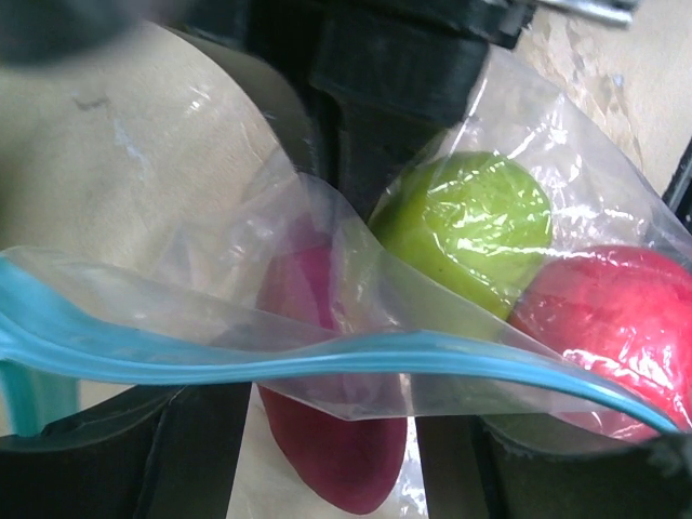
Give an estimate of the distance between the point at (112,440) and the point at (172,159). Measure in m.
0.162 metres.
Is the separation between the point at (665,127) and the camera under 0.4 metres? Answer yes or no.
Yes.
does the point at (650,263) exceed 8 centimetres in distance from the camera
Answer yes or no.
Yes.
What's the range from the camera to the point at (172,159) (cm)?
20.5 centimetres.
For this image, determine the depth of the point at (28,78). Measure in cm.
19.8 centimetres.
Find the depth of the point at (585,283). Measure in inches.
6.5 inches.
